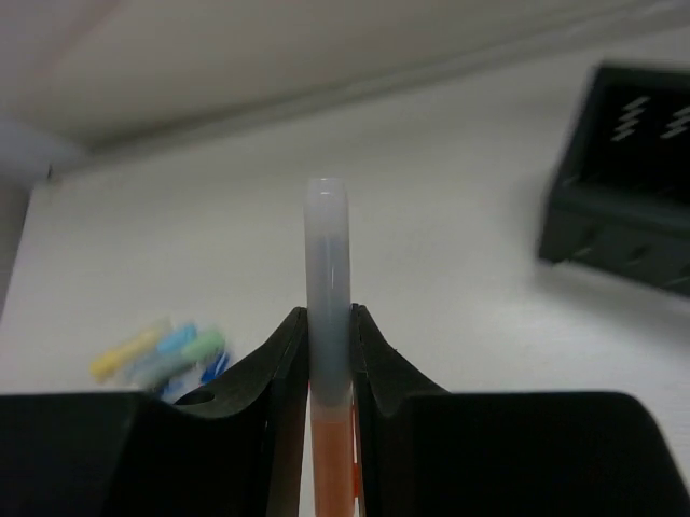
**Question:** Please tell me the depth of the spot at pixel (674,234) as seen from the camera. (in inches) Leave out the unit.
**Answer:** 9.4

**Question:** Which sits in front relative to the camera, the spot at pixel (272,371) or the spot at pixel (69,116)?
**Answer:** spot at pixel (272,371)

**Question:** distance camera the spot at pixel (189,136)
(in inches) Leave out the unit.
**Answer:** 22.8

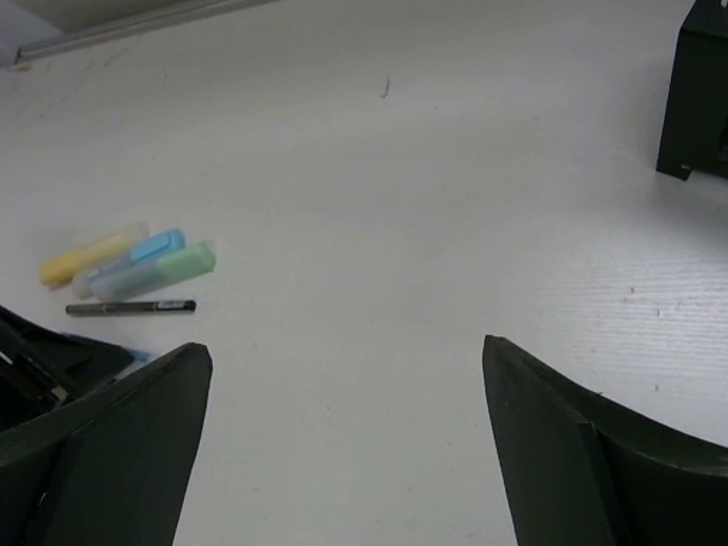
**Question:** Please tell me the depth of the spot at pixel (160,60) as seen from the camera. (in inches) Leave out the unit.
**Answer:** 22.8

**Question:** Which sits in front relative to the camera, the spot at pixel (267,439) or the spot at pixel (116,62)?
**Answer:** spot at pixel (267,439)

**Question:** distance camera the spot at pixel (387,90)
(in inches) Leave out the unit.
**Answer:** 17.9

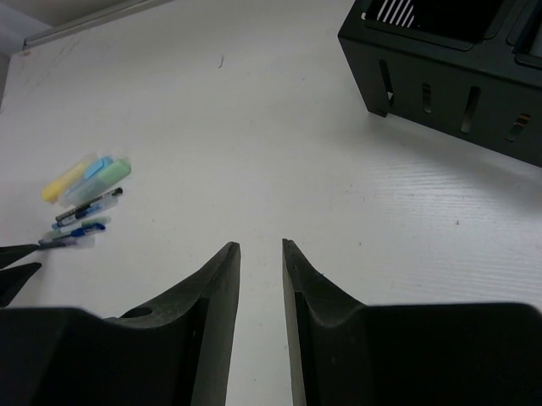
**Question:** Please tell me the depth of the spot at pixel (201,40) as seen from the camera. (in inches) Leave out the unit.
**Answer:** 18.0

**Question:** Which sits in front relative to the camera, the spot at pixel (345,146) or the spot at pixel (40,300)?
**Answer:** spot at pixel (345,146)

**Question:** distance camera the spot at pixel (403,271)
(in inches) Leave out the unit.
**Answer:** 12.1

